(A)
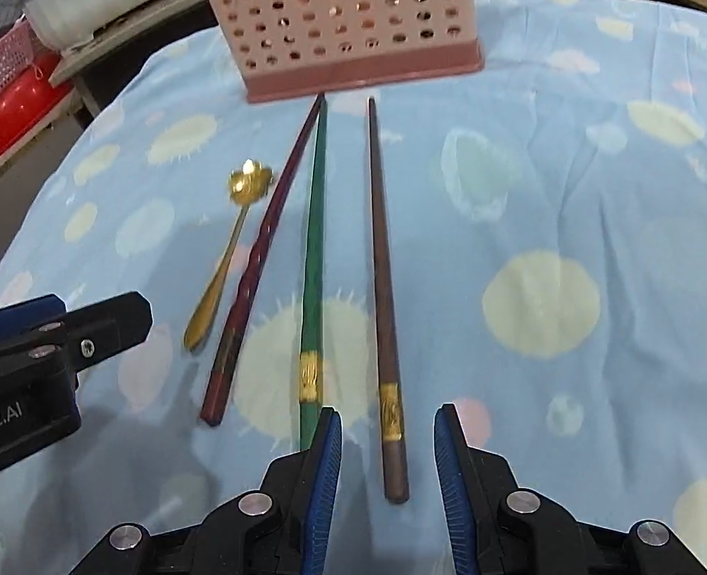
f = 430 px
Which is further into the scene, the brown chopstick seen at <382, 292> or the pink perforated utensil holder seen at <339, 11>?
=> The pink perforated utensil holder
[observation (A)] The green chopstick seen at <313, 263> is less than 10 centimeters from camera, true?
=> No
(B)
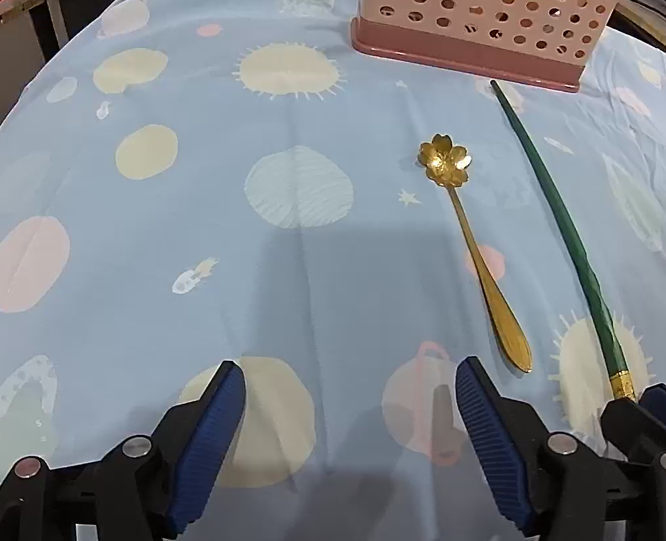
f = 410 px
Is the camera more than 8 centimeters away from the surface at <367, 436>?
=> Yes
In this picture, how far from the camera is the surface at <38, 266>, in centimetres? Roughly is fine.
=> 14 centimeters
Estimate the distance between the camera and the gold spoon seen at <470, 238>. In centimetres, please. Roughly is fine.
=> 17 centimeters
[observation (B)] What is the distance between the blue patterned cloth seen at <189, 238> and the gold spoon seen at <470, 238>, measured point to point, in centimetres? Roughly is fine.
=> 12 centimeters
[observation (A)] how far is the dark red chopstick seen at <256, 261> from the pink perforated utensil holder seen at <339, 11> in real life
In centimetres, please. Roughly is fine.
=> 19 centimeters
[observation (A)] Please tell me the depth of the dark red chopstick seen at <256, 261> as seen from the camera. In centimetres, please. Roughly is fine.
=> 20 centimeters
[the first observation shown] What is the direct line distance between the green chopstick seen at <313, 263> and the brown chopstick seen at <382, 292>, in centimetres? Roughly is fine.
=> 4 centimeters
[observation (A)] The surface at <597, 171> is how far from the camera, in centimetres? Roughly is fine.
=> 19 centimeters
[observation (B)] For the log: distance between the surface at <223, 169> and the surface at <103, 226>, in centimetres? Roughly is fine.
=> 6 centimeters
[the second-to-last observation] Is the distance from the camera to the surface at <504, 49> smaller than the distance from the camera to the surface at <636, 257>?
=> No
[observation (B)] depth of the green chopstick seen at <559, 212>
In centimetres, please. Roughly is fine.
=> 19 centimeters
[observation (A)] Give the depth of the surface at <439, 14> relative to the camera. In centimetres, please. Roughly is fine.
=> 25 centimeters
